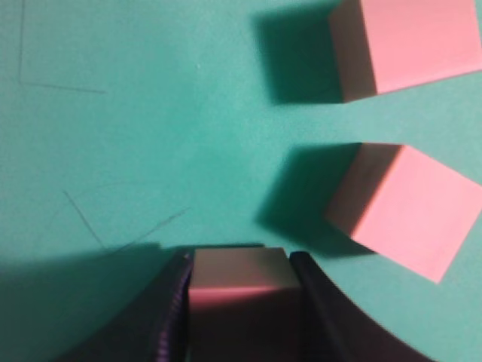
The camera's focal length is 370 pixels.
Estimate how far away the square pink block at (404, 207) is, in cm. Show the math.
Actual span ≈ 3.0 cm
Edge pixels: (380, 253), (431, 158)
Span in pixels = √((431 − 380)² + (253 − 158)²) = 108 px
Depth = focal length × actual span / span in pixels = 370 × 3.0 / 108 = 10.3 cm
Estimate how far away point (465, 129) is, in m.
0.13
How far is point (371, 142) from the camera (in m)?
0.13
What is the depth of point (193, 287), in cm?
9.9
